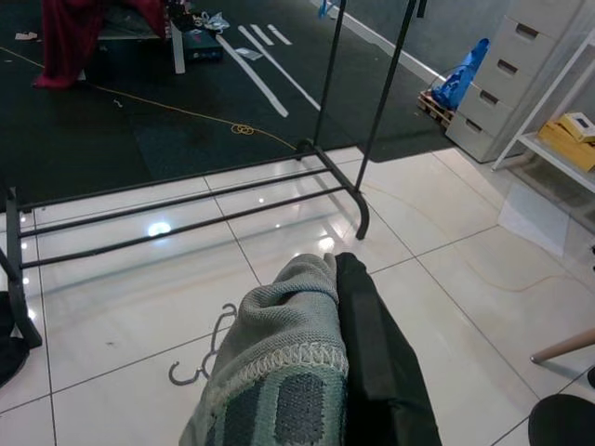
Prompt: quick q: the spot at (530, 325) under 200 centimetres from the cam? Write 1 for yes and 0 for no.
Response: 1

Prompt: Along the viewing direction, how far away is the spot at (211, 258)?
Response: 112.1 centimetres from the camera.

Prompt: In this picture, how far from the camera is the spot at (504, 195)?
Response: The camera is 165.0 centimetres from the spot at (504, 195).

